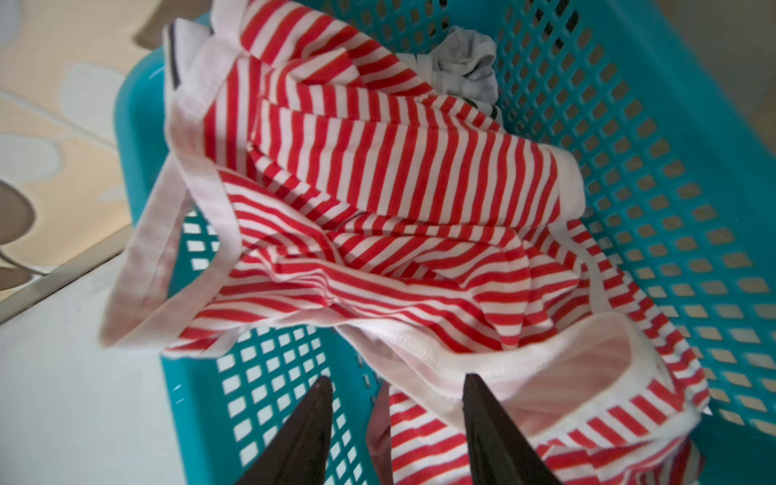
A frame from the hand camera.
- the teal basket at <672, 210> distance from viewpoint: 12.5 centimetres.
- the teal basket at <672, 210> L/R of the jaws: Right.
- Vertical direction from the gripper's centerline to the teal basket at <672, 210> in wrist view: Up.
